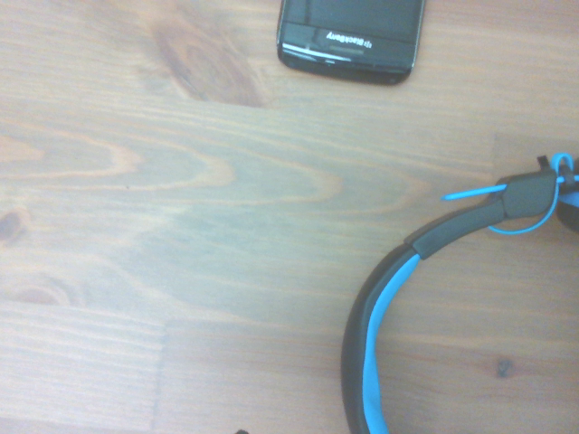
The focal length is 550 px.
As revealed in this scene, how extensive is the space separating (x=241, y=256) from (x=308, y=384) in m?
0.058

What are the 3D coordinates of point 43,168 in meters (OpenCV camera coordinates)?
(-0.101, -0.021, 0.227)

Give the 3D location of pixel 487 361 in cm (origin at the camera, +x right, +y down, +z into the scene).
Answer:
(8.1, 5.8, 22.6)

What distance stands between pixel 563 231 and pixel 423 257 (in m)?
0.075

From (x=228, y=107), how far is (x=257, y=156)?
25mm

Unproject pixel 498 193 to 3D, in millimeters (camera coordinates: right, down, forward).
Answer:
(75, -9, 198)

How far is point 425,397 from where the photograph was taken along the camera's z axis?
22.3 centimetres

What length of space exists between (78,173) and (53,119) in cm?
2.5

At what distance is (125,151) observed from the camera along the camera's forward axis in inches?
9.02

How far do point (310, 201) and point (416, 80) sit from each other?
69 millimetres

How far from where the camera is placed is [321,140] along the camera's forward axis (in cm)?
23.3

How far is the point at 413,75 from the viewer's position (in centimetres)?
23.7

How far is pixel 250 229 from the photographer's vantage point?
22.8 cm

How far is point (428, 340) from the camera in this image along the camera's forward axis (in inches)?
8.87

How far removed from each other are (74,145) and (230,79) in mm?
70

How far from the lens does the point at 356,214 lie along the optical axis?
0.754 feet

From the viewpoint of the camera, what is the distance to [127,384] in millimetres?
219

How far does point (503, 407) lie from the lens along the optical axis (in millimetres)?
224
